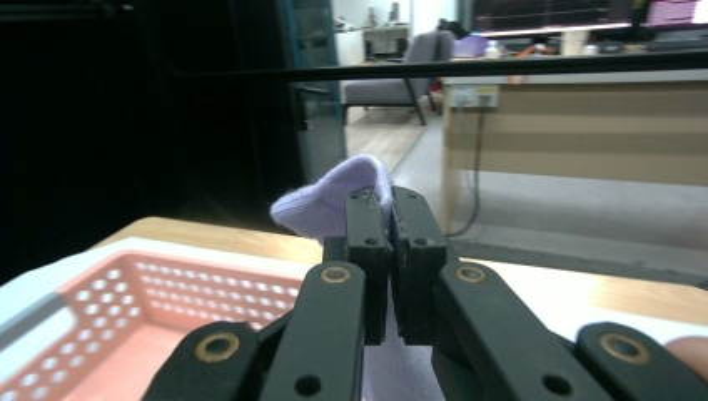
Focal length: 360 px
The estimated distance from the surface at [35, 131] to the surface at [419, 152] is 205 cm.
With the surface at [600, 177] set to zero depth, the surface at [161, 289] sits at -92 cm.
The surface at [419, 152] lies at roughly 253 cm from the camera.
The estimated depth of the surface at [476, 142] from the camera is 136 cm.
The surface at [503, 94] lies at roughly 125 cm from the camera.
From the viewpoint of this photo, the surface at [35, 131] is 96 cm away.
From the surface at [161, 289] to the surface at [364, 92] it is 295 cm.
